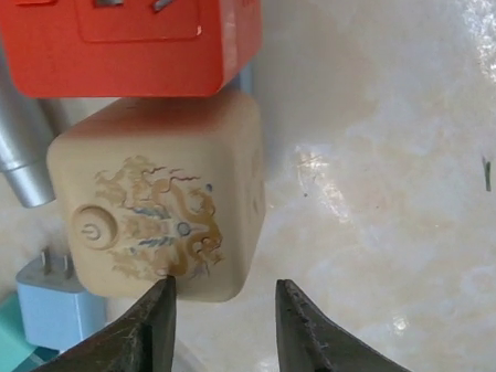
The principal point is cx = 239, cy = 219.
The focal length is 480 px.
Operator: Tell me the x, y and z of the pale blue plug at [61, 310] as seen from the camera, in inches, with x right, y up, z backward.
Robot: [-3.7, -1.9, -9.8]
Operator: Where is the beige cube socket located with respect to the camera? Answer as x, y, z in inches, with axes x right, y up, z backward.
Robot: [-0.9, 0.6, -5.2]
